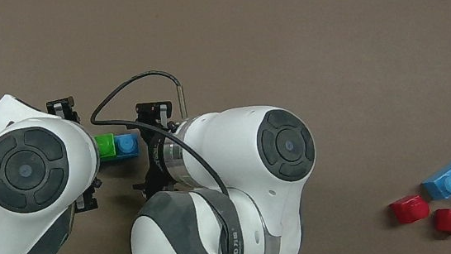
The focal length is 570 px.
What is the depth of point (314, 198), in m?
0.846
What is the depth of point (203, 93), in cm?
86.8
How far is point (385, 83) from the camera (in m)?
0.873
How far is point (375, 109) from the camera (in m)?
0.863
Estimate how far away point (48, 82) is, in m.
0.873
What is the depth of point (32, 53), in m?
0.878
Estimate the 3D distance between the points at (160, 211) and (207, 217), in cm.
4.5
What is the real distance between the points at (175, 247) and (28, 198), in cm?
14.1
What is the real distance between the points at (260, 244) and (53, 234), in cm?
20.1
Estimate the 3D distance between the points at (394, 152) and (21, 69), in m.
0.583
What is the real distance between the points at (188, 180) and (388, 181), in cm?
37.4
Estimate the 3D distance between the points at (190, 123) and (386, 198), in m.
0.388
